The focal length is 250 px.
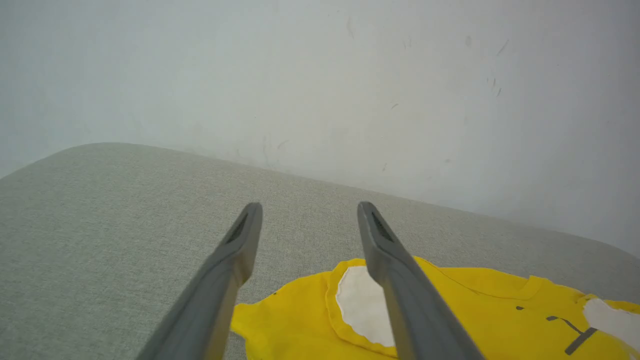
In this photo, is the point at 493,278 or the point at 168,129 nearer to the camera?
the point at 493,278

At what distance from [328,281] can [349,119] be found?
1.194ft

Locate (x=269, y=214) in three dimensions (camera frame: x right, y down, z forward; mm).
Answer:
(-61, 29, 301)

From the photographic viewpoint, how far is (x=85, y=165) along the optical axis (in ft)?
1.052

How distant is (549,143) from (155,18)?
810mm

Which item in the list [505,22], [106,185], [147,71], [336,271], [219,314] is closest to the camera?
[219,314]

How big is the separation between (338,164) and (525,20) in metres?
0.415

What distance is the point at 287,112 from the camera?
497 millimetres

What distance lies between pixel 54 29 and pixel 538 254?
95.2 cm

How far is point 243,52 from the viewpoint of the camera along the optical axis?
0.445 metres

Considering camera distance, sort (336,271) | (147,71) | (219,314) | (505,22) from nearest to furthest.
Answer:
(219,314)
(336,271)
(505,22)
(147,71)

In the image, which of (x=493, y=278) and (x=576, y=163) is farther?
(x=576, y=163)

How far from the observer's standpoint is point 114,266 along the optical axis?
19.8cm

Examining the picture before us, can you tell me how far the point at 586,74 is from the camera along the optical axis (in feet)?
1.391

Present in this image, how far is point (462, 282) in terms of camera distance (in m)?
0.243

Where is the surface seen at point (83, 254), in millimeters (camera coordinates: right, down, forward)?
(-203, 55, 201)

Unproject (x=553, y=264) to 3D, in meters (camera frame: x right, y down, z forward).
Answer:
(0.348, 0.110, 0.346)

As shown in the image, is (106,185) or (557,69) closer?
(106,185)

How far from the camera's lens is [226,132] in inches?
20.79

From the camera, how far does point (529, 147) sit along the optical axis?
50.1cm

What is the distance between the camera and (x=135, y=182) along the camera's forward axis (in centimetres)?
30.4

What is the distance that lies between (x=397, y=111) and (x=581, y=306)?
1.276 ft
